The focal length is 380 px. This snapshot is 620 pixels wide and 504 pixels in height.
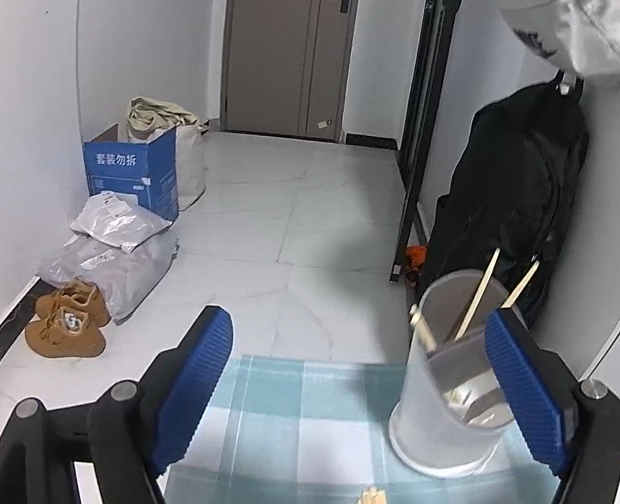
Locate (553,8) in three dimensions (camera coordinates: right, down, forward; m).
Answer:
(0.254, -0.258, 0.277)

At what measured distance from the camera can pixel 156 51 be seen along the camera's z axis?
1.524 m

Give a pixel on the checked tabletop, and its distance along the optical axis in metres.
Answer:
(289, 417), 0.369 metres

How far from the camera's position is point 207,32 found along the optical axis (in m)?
2.066

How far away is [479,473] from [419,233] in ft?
4.083

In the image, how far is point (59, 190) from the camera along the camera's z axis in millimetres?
1046

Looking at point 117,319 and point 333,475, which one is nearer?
point 333,475

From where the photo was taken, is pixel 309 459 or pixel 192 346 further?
pixel 309 459

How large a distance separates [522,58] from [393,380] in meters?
0.713

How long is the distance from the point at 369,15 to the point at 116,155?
5.725 ft

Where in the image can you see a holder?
(448, 387)

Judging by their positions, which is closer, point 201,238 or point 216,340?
point 216,340

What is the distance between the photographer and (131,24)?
1240mm

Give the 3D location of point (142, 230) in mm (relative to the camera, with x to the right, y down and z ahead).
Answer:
(-546, -59, 1140)

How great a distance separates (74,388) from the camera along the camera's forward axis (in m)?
0.781

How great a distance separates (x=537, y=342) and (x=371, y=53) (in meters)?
2.117

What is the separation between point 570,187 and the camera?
419 millimetres

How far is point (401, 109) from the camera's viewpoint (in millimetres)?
2303

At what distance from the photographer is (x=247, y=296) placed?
3.807 feet
